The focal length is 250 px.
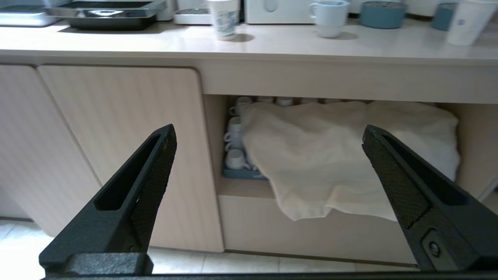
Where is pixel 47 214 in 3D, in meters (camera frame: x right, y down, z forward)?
(-0.849, 0.312, 1.053)

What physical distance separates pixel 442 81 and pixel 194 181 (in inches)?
27.64

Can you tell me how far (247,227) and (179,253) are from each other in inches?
14.80

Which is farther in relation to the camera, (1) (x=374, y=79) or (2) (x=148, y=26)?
(2) (x=148, y=26)

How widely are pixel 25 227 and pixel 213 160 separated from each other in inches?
45.28

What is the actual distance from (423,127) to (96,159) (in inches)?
41.41

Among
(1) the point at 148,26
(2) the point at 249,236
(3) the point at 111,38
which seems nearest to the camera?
(3) the point at 111,38

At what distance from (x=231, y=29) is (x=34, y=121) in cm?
62.2

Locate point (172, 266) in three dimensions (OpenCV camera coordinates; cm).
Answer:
(-33.1, 54.1, 107.3)

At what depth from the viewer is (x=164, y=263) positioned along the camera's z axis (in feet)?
3.55

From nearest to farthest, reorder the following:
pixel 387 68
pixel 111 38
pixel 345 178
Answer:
pixel 387 68 → pixel 111 38 → pixel 345 178

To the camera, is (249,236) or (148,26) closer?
(148,26)

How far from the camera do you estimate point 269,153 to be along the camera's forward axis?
84.7cm

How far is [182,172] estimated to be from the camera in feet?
2.59

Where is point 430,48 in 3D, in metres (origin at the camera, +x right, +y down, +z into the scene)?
(0.405, -0.204, 0.564)

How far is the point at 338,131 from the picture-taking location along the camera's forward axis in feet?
2.64

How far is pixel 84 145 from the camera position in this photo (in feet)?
2.50

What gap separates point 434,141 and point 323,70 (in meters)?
0.51

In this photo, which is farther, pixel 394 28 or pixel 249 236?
pixel 249 236

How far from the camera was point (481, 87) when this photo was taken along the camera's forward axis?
1.811ft

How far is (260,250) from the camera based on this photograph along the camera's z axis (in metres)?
1.06

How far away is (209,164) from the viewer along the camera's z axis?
75.3 centimetres

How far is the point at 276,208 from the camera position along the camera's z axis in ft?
2.87
